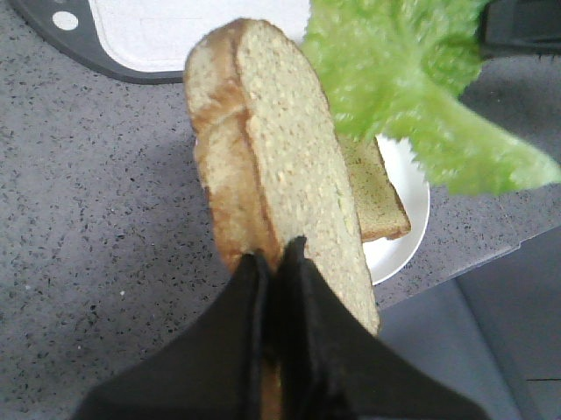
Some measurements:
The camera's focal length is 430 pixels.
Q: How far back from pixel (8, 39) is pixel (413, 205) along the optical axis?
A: 5.7 centimeters
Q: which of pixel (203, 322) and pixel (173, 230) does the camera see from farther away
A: Pixel (173, 230)
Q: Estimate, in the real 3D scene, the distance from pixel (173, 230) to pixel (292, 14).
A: 22.4 centimeters
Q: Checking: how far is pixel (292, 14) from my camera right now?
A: 37.9 centimeters
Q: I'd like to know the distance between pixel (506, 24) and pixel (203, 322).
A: 23.3 centimeters
